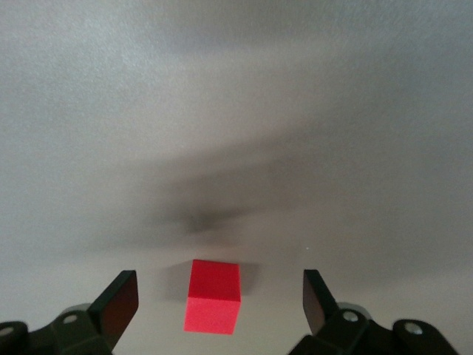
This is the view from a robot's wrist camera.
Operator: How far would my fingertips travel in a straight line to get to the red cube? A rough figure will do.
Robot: Looks like 25 mm.
